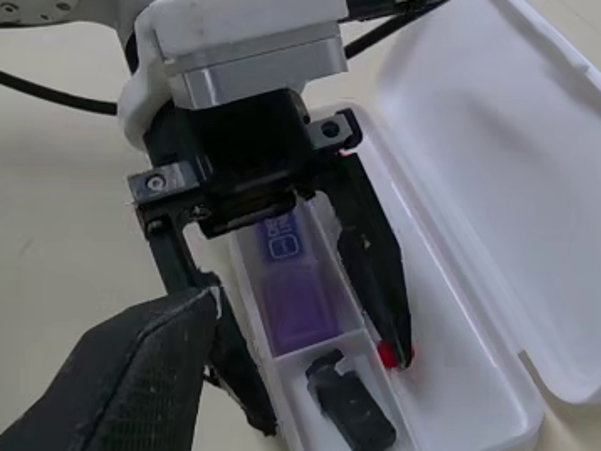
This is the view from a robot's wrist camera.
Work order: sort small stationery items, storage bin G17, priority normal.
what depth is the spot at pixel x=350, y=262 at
About 23.4 cm.
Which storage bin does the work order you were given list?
The work order lists storage bin G17.
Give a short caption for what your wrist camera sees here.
Black gripper fingers reaching into a compartment box
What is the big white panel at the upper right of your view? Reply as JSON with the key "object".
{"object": "open lid"}
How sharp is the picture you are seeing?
Slightly soft and low-resolution
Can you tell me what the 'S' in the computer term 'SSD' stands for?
Solid (solid-state drive)
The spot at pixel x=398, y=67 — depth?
About 33.5 cm.
